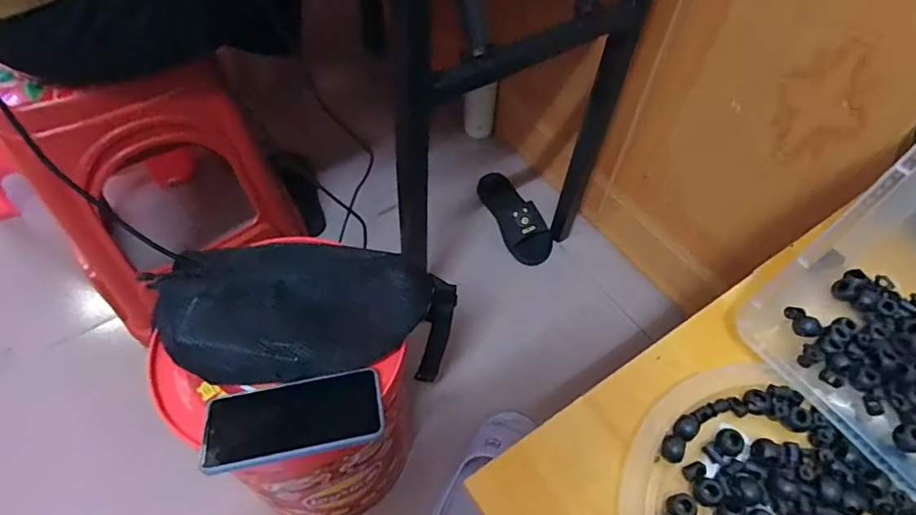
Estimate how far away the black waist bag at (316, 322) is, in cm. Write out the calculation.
Edges: (153, 316), (454, 310)
True size ~ 31.7 cm
Apparent size = sqrt((454 - 153)**2 + (316 - 310)**2) = 301 px
Focal length ~ 530 px
Distance from the camera = focal length * true size / apparent size = 530 * 31.7 / 301 = 55.8 cm
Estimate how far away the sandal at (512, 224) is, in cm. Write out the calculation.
Edges: (488, 173), (542, 263)
True size ~ 22.2 cm
Apparent size = sqrt((542 - 488)**2 + (263 - 173)**2) = 105 px
Distance from the camera = focal length * true size / apparent size = 530 * 22.2 / 105 = 112.1 cm
